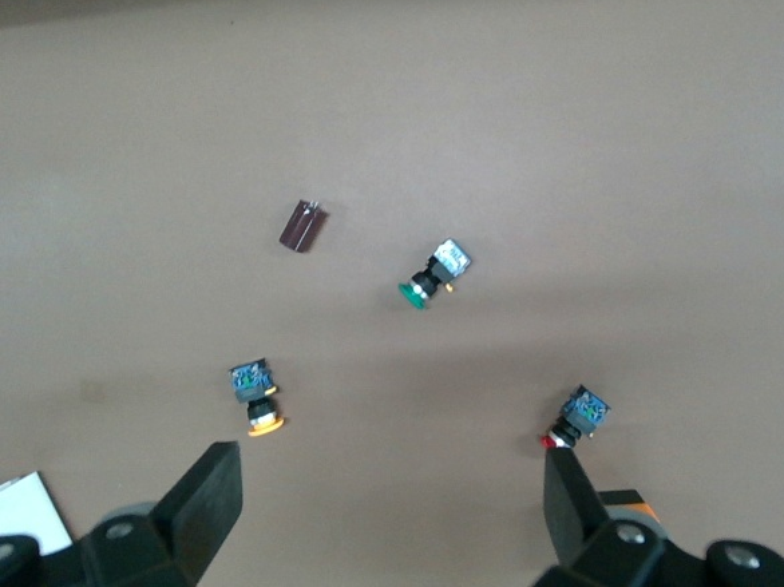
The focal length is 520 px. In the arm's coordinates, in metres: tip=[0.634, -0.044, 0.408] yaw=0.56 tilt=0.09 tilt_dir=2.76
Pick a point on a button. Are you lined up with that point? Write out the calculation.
Button: pixel (258, 396)
Going straight down, the gripper lands at: (437, 305)
Error right in the image ≈ -0.193 m
Error up in the image ≈ -0.095 m
Image right, in the arm's axes = (cos(yaw), sin(yaw)) = (cos(0.56), sin(0.56)) = (0.847, 0.531)
Image up, in the arm's axes = (-sin(yaw), cos(yaw)) = (-0.531, 0.847)
Move = error right * image right + error up * image up = -0.193 * (0.847, 0.531) + (-0.095) * (-0.531, 0.847) = (-0.113, -0.183) m
Target = tip + move = (0.634, -0.044) + (-0.113, -0.183) = (0.521, -0.227) m
Distance to move = sqrt((-0.113)^2 + (-0.183)^2) = 0.215 m
Lined up (within 0.02 m)? 0.215 >= 0.02, so no
